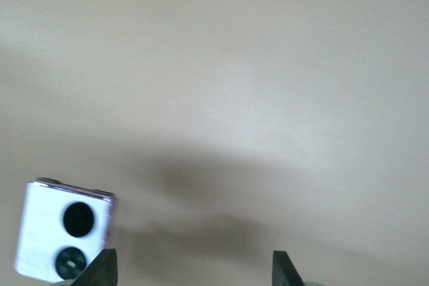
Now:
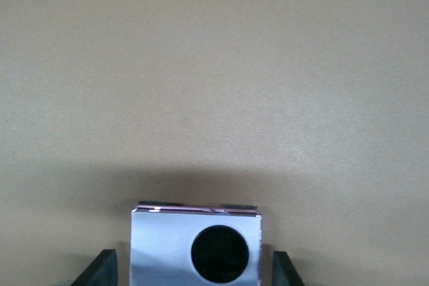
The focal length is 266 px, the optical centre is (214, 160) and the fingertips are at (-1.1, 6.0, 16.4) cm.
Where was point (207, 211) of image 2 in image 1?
[78, 191]
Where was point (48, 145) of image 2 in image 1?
out of view
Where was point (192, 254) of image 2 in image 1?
[62, 217]
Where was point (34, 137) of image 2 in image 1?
out of view
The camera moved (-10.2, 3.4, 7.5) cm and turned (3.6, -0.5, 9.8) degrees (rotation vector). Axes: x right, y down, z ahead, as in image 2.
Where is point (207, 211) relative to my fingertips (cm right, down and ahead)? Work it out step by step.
Same point in image 1: (78, 191)
Lens distortion: small
Without the rotation = (78, 191) rotated by (-3.6, 0.5, -9.8) degrees = (88, 231)
Parallax in x = 88 - 207 = -119 px
Pixels from centre = 88 - 214 = -126 px
Depth = (focal length * move right - pixels from centre * move ahead) / parallax = (266 * (-10.2) - (-126) * 7.5) / (-119) = (-2713.2 - (-945)) / (-119) = -1768.2 / (-119) = 14.9 cm
Right of the camera = (x - centre x) * depth / focal length = (207 - 214) * 14.9 / 266 = -0.4 cm
Down from the camera = (y - centre y) * depth / focal length = (211 - 160) * 14.9 / 266 = 2.9 cm
From the fingertips = (right, down, depth) - fingertips = (-0.4, 2.9, 14.9) - (-1.1, 6.0, 16.4) = (0.7, -3.1, -1.5) cm
Between the fingers? no
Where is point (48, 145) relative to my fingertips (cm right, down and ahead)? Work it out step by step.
Same point in image 1: out of view, so can't triangulate
Depth by eye ≈ 17.2 cm
Right of the camera = (x - centre x) * depth / focal length = (48 - 214) * 17.2 / 266 = -10.7 cm
Down from the camera = (y - centre y) * depth / focal length = (145 - 160) * 17.2 / 266 = -1.0 cm
From the fingertips = (right, down, depth) - fingertips = (-10.7, -1.0, 17.2) - (-1.1, 6.0, 16.4) = (-9.6, -7.0, 0.8) cm
Between the fingers? no
